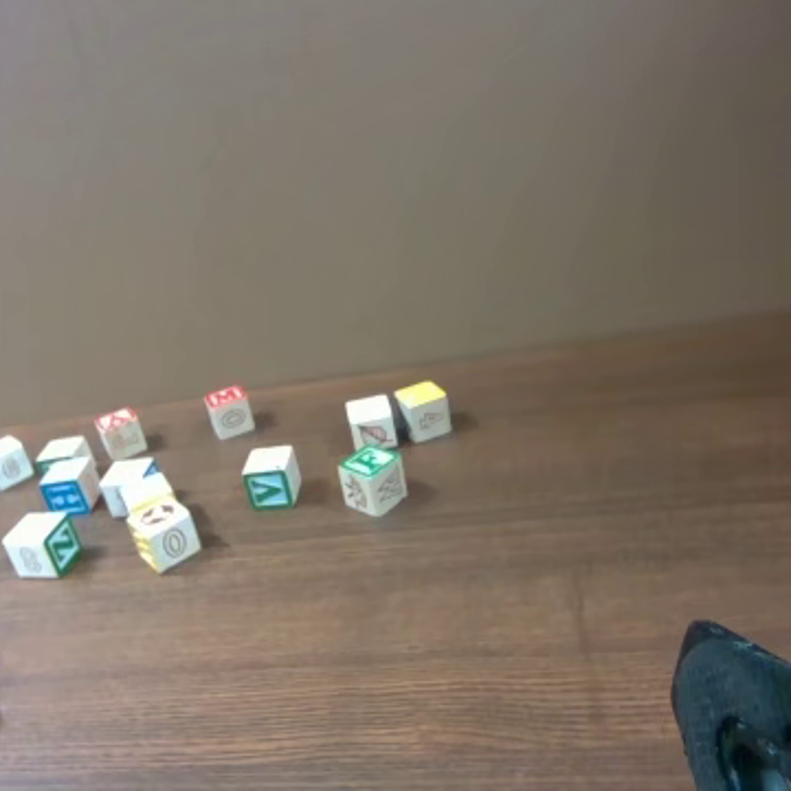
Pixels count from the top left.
Which way must you shift to be aligned with the pale cube located at [159, 524]: left or right? Reply in plain English. Going by the photo, left.
What's the horizontal offset of the green-faced cube located at [42, 539] from the tool tip in this view, in cm? Reply in plain English. 17.9 cm to the left, approximately.
How much does the wrist need to advance for the fingertips to be even with the green-faced cube located at [42, 539], in cm? Reply in plain English. The green-faced cube located at [42, 539] is 28.6 cm ahead.
